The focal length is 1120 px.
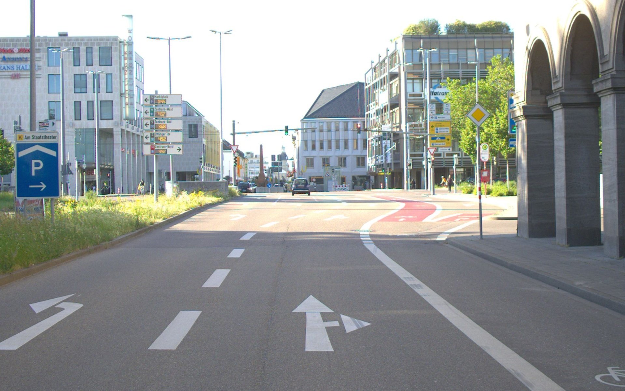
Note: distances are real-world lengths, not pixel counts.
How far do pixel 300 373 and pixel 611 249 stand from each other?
1364 centimetres

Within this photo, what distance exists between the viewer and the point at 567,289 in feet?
52.0

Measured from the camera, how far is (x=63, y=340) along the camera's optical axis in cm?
1057

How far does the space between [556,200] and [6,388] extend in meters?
19.5

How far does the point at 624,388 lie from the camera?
329 inches

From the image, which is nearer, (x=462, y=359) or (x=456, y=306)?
(x=462, y=359)

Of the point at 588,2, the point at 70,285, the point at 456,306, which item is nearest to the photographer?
the point at 456,306

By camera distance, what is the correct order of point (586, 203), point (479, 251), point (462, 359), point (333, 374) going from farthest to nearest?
point (479, 251)
point (586, 203)
point (462, 359)
point (333, 374)

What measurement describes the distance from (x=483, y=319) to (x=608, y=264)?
6.23 metres

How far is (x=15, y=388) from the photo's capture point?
8181 mm

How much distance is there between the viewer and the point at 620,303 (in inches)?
518

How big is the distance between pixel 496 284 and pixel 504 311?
3.35 m

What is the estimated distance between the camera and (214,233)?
2997 centimetres

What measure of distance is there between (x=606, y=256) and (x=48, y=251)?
9674 millimetres

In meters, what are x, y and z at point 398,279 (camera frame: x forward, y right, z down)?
(17.51, 1.38, 1.37)

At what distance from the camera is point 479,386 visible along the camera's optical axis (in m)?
8.42

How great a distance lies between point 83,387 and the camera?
27.1 ft

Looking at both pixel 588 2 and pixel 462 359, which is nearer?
pixel 462 359

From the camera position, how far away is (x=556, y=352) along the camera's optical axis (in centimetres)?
1011

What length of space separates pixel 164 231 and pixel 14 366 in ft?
72.6

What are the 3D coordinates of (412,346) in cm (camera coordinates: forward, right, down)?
(1034, 94, 142)

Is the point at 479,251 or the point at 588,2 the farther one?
the point at 479,251

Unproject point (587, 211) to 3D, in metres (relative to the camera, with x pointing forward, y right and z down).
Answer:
(22.33, 5.54, 0.39)
